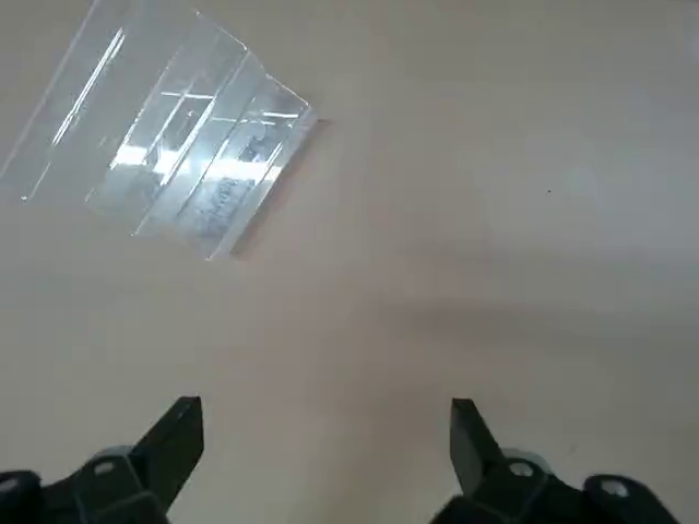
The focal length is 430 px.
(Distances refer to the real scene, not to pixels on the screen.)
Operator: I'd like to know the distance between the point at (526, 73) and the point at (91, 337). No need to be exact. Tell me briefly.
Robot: About 738 mm.
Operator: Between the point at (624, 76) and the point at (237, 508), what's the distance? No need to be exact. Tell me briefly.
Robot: My estimate is 857 mm.
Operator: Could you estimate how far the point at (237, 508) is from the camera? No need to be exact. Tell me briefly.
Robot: 672 mm or so.
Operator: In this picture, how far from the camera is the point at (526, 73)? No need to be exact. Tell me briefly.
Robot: Approximately 575 mm.
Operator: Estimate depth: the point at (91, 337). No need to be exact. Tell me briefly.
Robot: The depth is 638 mm.
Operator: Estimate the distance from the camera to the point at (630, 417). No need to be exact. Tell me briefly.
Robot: Roughly 639 mm from the viewpoint.
